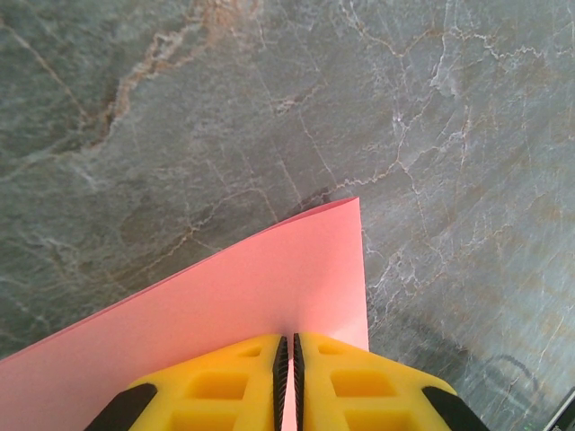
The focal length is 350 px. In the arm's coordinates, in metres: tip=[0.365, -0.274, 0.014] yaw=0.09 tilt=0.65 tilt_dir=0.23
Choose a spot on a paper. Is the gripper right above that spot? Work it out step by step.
Paper: at (288, 280)
Where the gripper would land: (286, 346)
Offset right in the picture ≈ 0.001 m
Offset up in the picture ≈ 0.020 m
Picture right, in the arm's axes = (cos(yaw), sin(yaw)) = (cos(0.09), sin(0.09)) = (0.996, 0.090)
Picture up, in the arm's axes = (-sin(yaw), cos(yaw)) = (-0.090, 0.996)
Move = offset right × picture right + offset up × picture up = 0.001 × (0.996, 0.090) + 0.020 × (-0.090, 0.996) = (-0.001, 0.020) m
Target = tip + move = (0.365, -0.274) + (-0.001, 0.020) = (0.364, -0.254) m
Distance to move = √((-0.001)² + 0.020²) = 0.02002 m
Lined up (within 0.02 m)? 0.02002 ≥ 0.02, so no
